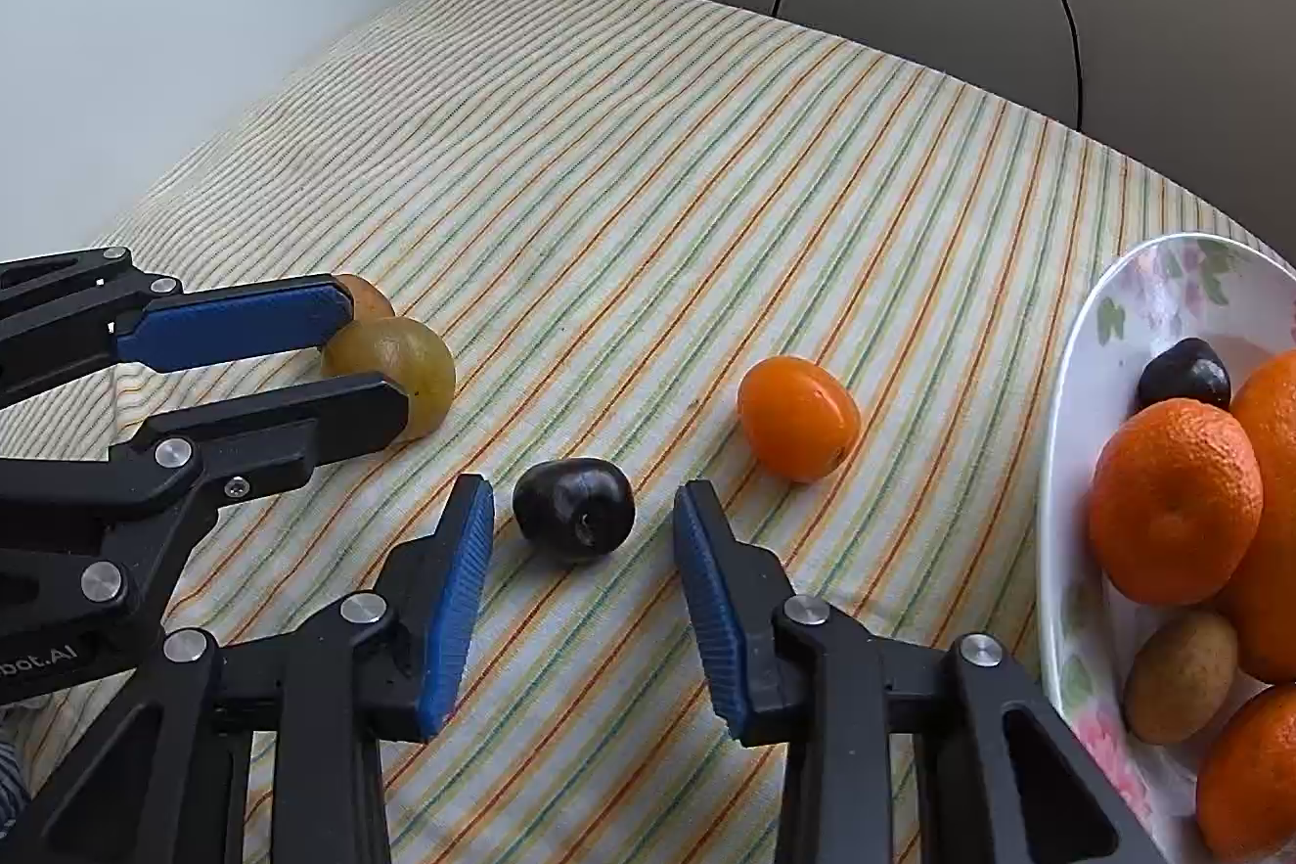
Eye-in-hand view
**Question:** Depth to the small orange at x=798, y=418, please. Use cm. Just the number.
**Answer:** 11.2

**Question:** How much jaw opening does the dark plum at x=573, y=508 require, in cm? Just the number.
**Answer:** 2.3

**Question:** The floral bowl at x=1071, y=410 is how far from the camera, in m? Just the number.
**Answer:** 0.084

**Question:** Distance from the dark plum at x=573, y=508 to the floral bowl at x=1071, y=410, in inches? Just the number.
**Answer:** 3.9

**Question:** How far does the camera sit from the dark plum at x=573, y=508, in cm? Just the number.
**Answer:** 11.1

